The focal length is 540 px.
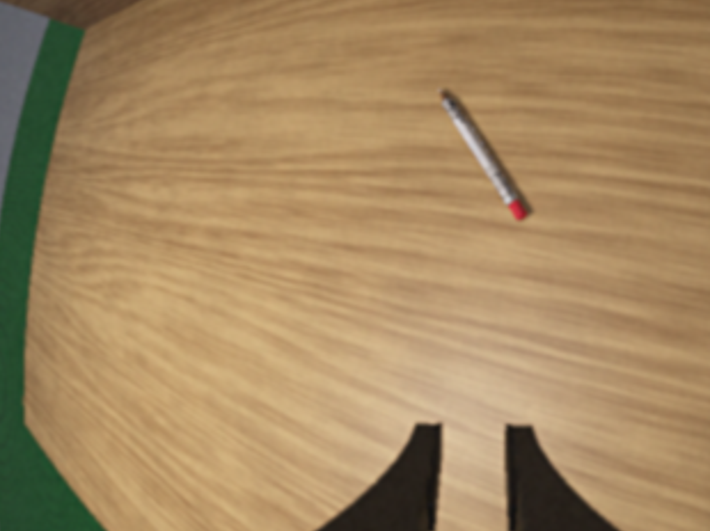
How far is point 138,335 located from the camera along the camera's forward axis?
66.5 centimetres

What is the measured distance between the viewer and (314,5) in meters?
0.51

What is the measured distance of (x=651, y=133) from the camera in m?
0.29

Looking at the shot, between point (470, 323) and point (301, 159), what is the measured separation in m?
0.23

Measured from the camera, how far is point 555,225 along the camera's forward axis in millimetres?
332

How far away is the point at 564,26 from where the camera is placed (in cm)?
34.0

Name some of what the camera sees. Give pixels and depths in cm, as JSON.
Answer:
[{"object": "pen", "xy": [484, 159], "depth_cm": 36.1}]

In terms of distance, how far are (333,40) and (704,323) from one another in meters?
0.40

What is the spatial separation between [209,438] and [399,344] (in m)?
0.27

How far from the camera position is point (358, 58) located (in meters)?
0.46

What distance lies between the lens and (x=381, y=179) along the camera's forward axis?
0.43 metres

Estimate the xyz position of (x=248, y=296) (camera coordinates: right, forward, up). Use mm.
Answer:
(-103, 521, -29)

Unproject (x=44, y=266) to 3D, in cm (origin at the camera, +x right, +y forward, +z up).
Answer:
(-61.3, 95.8, 0.8)

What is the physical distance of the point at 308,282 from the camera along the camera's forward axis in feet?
1.54
